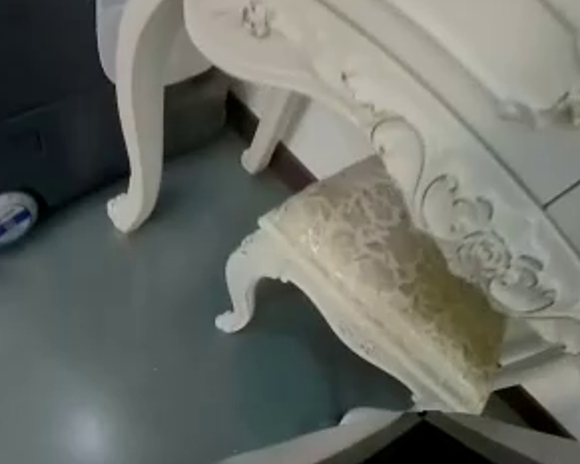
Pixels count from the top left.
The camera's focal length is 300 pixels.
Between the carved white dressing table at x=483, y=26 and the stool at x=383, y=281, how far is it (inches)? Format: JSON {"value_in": 10.4}
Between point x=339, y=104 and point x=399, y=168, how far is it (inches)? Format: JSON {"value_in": 2.6}
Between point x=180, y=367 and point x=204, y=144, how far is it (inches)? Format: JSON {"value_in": 23.6}
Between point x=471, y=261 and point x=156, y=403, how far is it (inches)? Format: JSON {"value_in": 25.7}
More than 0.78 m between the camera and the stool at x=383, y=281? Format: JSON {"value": false}
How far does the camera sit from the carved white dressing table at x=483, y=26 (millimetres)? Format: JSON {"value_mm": 137}
